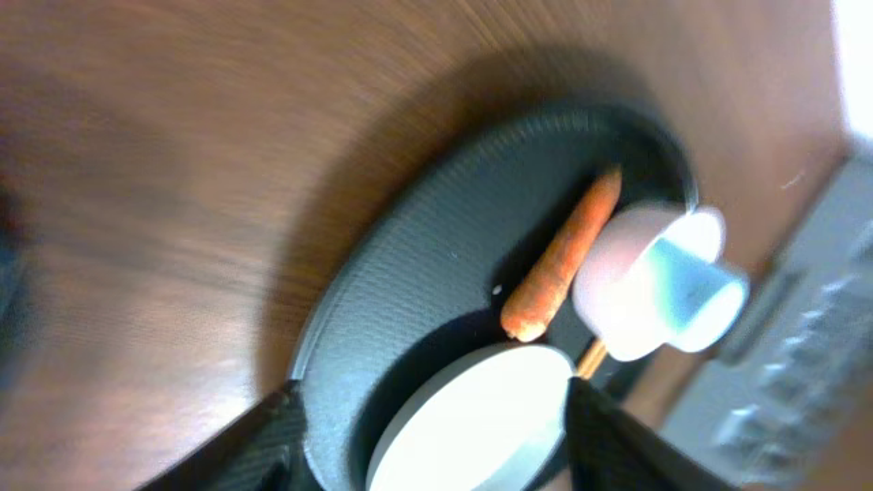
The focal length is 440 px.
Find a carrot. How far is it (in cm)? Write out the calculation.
Position in the image: (538, 298)
Edge pixels: (512, 338), (618, 169)
Size in pixels = sqrt((618 - 512)^2 + (338 - 169)^2) = 199 px
True size ≈ 13.6 cm
Distance = focal length * true size / size in pixels = 440 * 13.6 / 199 = 30.1 cm
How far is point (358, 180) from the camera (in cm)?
21.3
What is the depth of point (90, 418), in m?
0.19
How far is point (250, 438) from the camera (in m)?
0.07
